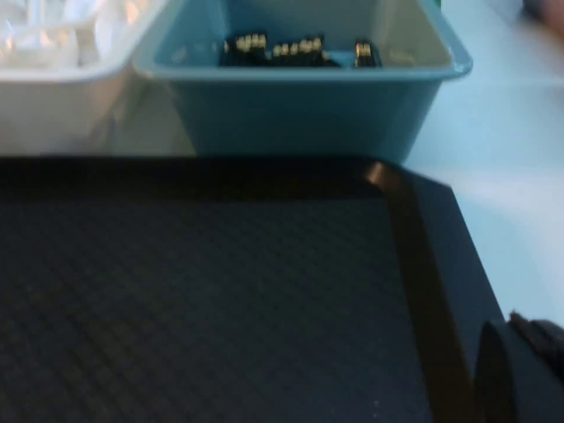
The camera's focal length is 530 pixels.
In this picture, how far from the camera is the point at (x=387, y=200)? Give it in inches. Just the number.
15
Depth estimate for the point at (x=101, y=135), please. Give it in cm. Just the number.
41
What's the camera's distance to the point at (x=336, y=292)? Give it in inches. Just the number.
12
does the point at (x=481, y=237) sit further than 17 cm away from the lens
yes
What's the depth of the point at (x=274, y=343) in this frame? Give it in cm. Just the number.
28
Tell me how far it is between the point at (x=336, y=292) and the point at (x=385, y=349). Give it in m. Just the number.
0.05
